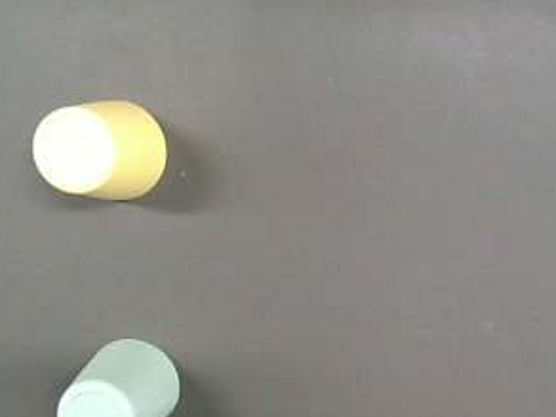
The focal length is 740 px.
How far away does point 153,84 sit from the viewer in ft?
1.934

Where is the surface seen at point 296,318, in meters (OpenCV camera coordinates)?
(0.015, 0.089, 0.589)

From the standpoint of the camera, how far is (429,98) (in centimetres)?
56.2

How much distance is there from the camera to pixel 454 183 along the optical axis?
1.850 feet

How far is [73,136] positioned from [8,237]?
14.8cm

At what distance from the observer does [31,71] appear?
1.971 ft

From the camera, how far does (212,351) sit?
1.969 ft

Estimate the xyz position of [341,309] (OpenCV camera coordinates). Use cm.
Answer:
(5.1, 8.1, 58.3)

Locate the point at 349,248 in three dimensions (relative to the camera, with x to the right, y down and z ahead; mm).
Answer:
(57, 32, 579)

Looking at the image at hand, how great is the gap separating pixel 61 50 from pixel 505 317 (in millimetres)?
400

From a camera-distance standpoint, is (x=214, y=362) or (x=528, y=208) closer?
(x=528, y=208)

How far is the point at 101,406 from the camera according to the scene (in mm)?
523

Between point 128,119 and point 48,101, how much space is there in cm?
8.3

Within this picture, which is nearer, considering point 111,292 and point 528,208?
point 528,208

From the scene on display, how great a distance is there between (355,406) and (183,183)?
225 mm

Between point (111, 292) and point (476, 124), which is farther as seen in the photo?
point (111, 292)

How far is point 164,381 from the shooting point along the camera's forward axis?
0.587 metres

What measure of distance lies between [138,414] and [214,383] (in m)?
0.084

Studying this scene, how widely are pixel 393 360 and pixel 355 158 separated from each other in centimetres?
16.4

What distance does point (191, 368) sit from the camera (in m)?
0.604

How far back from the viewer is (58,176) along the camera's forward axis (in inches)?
20.38
